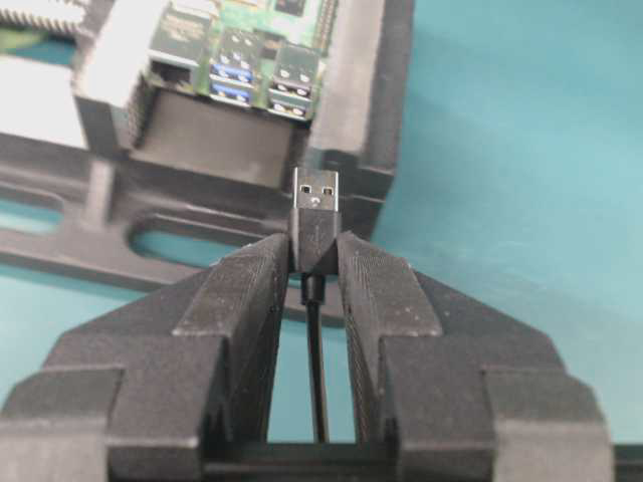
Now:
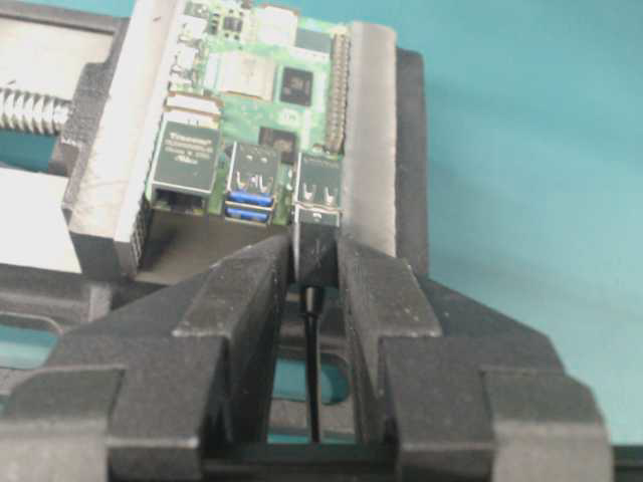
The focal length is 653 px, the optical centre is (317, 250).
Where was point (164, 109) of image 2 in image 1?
[164, 2]
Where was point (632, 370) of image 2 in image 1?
[595, 273]
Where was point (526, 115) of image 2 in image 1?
[512, 59]
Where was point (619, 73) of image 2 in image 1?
[606, 26]
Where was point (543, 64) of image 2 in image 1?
[532, 17]
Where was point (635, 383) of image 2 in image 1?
[597, 284]
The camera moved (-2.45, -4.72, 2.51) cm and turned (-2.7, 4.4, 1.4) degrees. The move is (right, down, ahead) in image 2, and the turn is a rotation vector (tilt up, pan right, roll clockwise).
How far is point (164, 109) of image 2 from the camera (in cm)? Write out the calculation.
In image 1: (164, 2)
Lens distortion: small
With the camera's turn undone = (164, 2) rotated by (2.7, -4.4, -1.4) degrees = (100, -35)
Disparity in y = -35 - 109 = -144 px
Pixels from centre = -35 - 250 = -285 px
Depth = (focal length * move down - pixels from centre * move ahead) / disparity = (653 * (-4.72) - (-285) * 2.51) / (-144) = (-3082.16 - (-715.35)) / (-144) = -2366.81 / (-144) = 16.4 cm
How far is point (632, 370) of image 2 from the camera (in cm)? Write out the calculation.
In image 1: (595, 273)
Lens distortion: small
With the camera's turn undone = (595, 273) rotated by (2.7, -4.4, -1.4) degrees = (538, 236)
Disparity in y = 236 - 370 = -134 px
Pixels from centre = 236 - 250 = -14 px
Depth = (focal length * move down - pixels from centre * move ahead) / disparity = (653 * (-4.72) - (-14) * 2.51) / (-134) = (-3082.16 - (-35.14)) / (-134) = -3047.02 / (-134) = 22.7 cm
